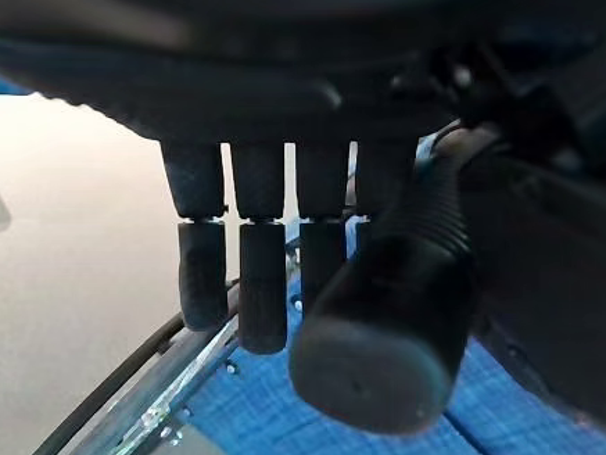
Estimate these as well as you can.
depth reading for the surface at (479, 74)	6.4 cm
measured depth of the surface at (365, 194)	11.5 cm
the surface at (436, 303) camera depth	7.6 cm
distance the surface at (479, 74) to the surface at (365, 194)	5.3 cm
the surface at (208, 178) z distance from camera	11.6 cm
